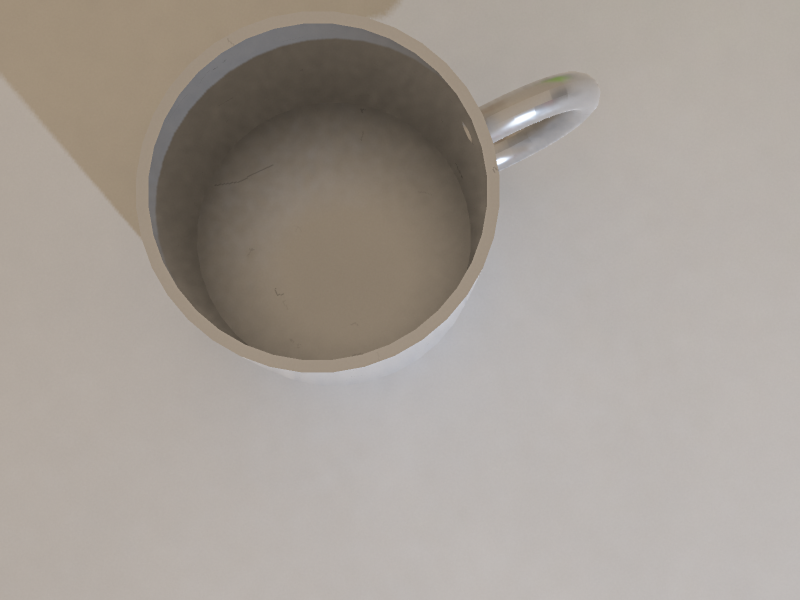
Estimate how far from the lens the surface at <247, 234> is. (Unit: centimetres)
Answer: Estimated at 57.4 cm.
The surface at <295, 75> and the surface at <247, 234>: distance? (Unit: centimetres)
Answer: About 6.5 cm, straight-line.
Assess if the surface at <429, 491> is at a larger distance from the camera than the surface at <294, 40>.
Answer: Yep
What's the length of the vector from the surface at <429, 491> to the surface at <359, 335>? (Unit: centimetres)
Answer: Around 5.1 cm.
